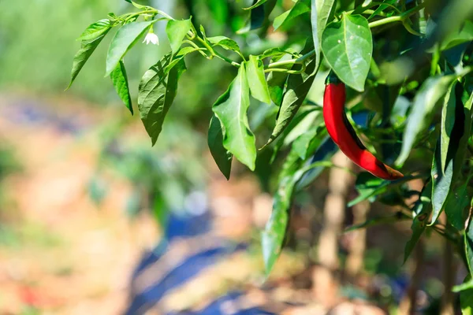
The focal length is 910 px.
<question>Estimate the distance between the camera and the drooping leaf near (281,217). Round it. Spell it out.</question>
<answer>Eighty-five centimetres.</answer>
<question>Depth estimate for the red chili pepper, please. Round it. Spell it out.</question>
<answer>Sixty-six centimetres.</answer>
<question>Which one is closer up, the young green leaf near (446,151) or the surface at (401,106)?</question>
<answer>The young green leaf near (446,151).</answer>
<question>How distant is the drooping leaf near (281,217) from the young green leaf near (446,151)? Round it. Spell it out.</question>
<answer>Twenty-eight centimetres.</answer>
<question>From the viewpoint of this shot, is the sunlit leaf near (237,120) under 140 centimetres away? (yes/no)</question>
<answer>Yes.</answer>
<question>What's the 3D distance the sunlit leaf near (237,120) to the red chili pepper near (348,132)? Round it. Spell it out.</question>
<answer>Ten centimetres.</answer>
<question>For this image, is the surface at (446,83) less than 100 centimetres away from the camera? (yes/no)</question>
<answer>Yes.</answer>
